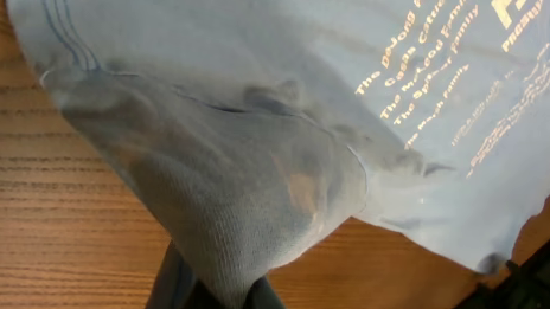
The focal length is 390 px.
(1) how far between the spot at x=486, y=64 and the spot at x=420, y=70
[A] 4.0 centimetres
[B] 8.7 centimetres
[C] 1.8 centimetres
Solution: B
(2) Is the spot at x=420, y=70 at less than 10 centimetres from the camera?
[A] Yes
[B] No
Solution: B
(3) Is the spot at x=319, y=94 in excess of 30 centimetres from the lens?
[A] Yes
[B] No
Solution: B
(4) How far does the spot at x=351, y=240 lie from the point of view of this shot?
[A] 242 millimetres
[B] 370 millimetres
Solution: B
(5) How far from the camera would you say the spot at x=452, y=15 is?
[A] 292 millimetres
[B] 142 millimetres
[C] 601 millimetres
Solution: A
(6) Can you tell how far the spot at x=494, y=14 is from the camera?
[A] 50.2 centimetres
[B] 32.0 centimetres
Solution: B
